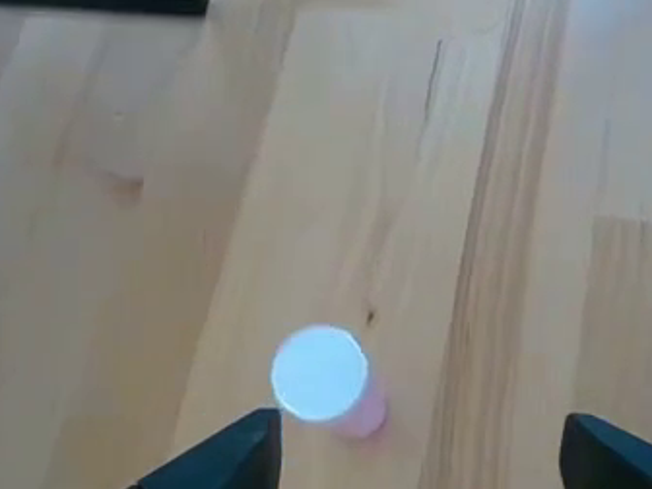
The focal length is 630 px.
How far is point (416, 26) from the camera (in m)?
0.27
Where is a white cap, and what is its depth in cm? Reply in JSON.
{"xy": [325, 377], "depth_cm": 17.0}
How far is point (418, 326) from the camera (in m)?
0.23
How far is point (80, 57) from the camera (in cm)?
29.7
